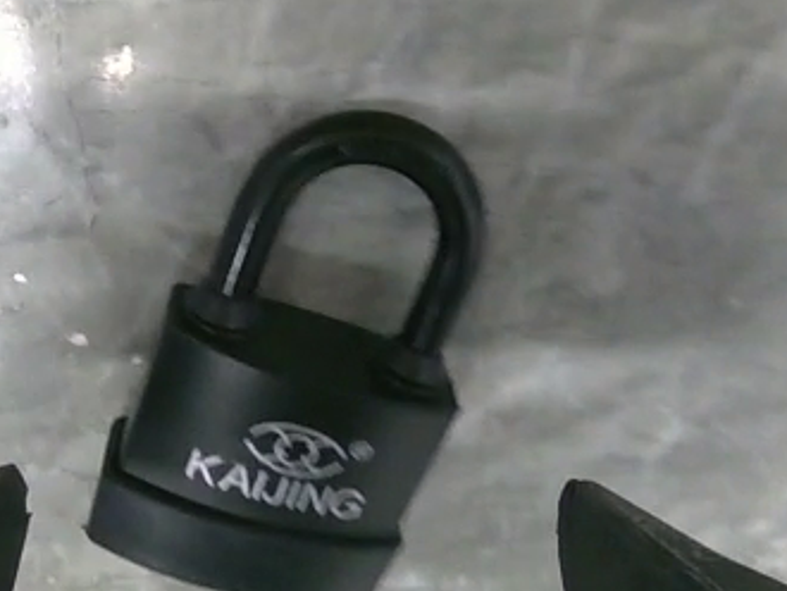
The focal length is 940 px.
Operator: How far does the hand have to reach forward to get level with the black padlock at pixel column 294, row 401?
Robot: 0.013 m.
